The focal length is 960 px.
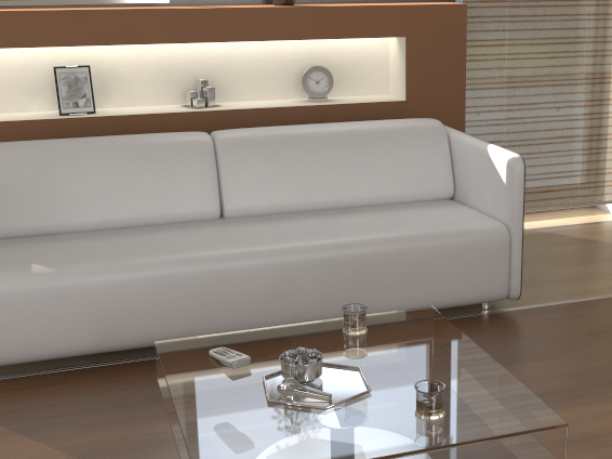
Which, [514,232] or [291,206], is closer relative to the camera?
[514,232]

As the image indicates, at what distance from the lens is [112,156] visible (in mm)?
3958

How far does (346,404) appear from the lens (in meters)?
2.47

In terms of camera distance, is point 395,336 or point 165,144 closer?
point 395,336

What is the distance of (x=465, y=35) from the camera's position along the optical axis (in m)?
4.79

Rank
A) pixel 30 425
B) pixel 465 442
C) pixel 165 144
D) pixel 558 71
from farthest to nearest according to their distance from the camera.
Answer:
pixel 558 71 → pixel 165 144 → pixel 30 425 → pixel 465 442

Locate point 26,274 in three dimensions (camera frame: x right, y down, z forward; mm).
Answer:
(-945, 153, 3375)

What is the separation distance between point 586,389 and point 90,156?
2131mm

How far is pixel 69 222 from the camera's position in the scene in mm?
3895

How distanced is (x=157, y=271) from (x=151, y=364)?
35 centimetres

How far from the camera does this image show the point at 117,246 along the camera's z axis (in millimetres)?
3664

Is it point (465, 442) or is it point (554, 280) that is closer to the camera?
point (465, 442)

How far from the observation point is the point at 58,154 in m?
3.92

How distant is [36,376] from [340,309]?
3.64 feet

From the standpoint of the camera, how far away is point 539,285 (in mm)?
4229

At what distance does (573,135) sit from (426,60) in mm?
1017

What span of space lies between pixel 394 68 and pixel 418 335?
232 cm

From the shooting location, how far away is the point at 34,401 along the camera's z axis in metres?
3.28

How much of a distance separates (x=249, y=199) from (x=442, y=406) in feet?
6.17

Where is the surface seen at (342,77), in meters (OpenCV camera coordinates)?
(0.19, -0.78, 4.95)

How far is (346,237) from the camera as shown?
12.0ft

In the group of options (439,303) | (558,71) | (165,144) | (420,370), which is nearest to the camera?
(420,370)

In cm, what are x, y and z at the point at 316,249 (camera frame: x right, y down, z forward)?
(4, 7, 360)
